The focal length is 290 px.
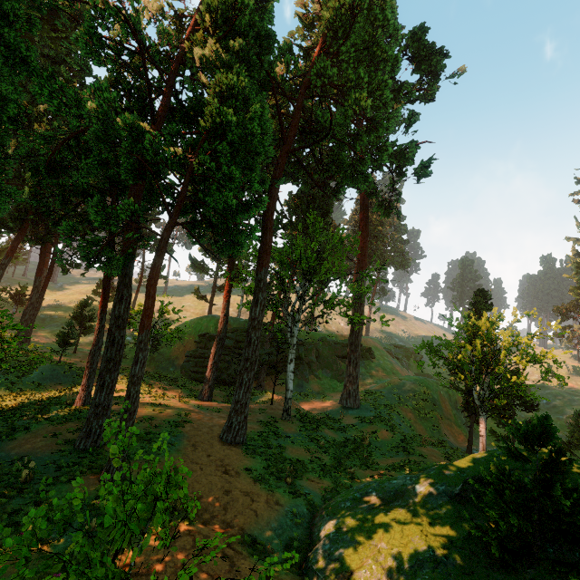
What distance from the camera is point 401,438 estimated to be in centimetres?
2248

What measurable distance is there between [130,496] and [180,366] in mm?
33810

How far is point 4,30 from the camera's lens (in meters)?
12.8

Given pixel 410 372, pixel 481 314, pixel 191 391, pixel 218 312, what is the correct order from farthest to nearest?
pixel 218 312 → pixel 410 372 → pixel 481 314 → pixel 191 391

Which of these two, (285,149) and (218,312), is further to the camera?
(218,312)

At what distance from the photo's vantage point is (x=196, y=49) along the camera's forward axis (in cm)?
1526

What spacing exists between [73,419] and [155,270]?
1037 cm

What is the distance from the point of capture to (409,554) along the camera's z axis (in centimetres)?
838

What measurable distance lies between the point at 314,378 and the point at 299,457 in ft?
77.0

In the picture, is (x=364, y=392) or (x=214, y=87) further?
(x=364, y=392)

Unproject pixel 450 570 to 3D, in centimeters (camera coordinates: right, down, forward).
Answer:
(426, 744, 769)

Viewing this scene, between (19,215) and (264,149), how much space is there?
25.2 m

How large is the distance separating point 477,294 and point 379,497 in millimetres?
25968

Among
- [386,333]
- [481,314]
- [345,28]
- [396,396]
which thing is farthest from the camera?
[386,333]

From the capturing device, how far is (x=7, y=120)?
1258cm

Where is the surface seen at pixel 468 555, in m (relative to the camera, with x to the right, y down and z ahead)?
(4.95, 7.36, 8.05)

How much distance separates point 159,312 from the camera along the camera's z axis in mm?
26547

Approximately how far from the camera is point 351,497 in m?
11.7

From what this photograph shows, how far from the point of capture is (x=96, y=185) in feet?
72.9

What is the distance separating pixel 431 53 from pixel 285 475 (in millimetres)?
35220

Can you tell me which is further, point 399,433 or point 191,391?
point 191,391

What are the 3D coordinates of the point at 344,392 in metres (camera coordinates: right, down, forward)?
(5.62, 10.55, 29.75)

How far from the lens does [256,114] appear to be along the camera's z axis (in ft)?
46.9
